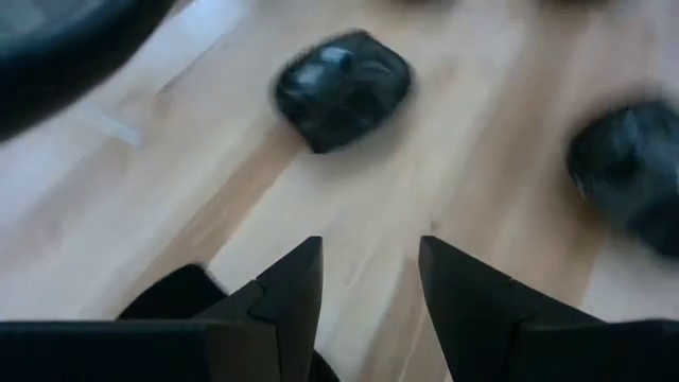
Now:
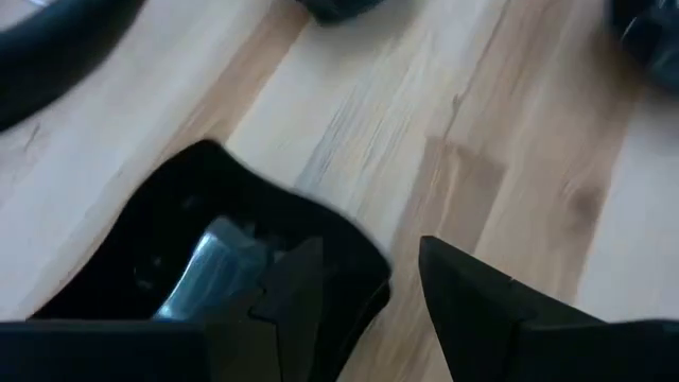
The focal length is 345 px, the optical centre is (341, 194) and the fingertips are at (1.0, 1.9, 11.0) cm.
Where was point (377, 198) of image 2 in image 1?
[352, 319]
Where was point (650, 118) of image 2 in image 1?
[617, 257]
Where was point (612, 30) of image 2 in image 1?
[573, 176]
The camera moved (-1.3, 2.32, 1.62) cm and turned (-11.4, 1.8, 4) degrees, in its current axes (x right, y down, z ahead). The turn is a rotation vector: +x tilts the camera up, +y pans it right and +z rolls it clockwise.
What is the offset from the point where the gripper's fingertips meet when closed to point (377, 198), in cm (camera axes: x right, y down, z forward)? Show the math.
In image 1: (352, 319)
Lens distortion: small
With the camera's turn undone = (352, 319) rotated by (11.4, -1.8, -4) degrees = (347, 245)
Disparity in y = 245 - 198 = 47 px
Pixels from centre = 245 - 194 = 51 px
Depth = (focal length * move down - pixels from centre * move ahead) / disparity = (345 * 2.32 - 51 * 1.62) / 47 = (800.4 - 82.62) / 47 = 717.78 / 47 = 15.3 cm
Right of the camera = (x - centre x) * depth / focal length = (377 - 341) * 15.3 / 345 = 1.6 cm
Down from the camera = (y - centre y) * depth / focal length = (198 - 194) * 15.3 / 345 = 0.2 cm
Offset = (right, down, depth) - fingertips = (1.6, 0.2, 15.3) - (1.0, 1.9, 11.0) = (0.6, -1.7, 4.3) cm
Is that point where the fingertips would close? no
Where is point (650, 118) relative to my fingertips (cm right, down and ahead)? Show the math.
In image 1: (617, 257)
Lens distortion: small
With the camera's turn undone = (617, 257) rotated by (11.4, -1.8, -4) degrees = (598, 169)
Disparity in x = 598 - 650 = -52 px
Pixels from centre = 598 - 341 = 257 px
Depth = (focal length * move right - pixels from centre * move ahead) / disparity = (345 * (-1.3) - 257 * 1.62) / (-52) = (-448.5 - 416.34) / (-52) = -864.84 / (-52) = 16.6 cm
Right of the camera ≈ 15.1 cm
Down from the camera ≈ -3.7 cm
Offset = (right, down, depth) - fingertips = (15.1, -3.7, 16.6) - (1.0, 1.9, 11.0) = (14.1, -5.6, 5.6) cm
Is that point where the fingertips would close? no
